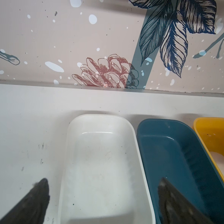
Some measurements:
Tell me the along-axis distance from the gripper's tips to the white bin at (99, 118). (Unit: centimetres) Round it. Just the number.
23
